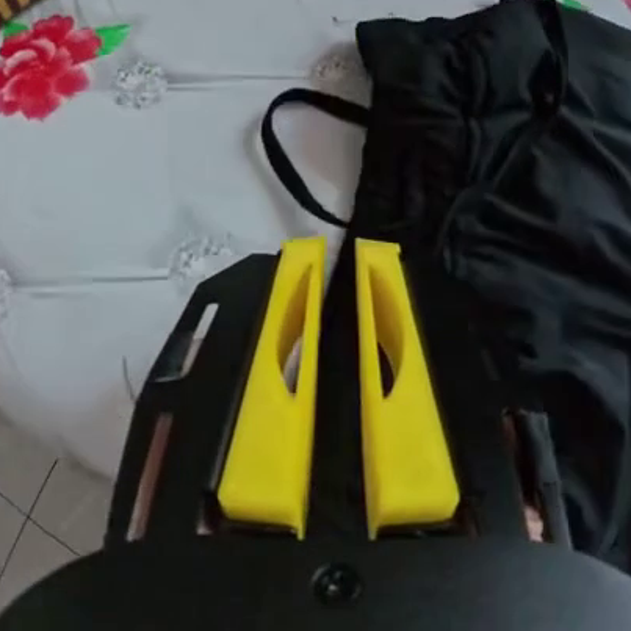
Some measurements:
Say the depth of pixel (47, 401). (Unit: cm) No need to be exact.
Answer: ~22 cm
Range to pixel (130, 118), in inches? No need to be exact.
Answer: ~9 in
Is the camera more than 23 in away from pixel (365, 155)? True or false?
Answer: false
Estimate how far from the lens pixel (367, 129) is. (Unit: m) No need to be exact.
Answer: ~0.25 m
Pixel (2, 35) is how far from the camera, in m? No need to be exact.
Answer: ~0.23 m
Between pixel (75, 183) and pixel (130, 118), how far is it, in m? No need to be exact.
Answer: ~0.05 m
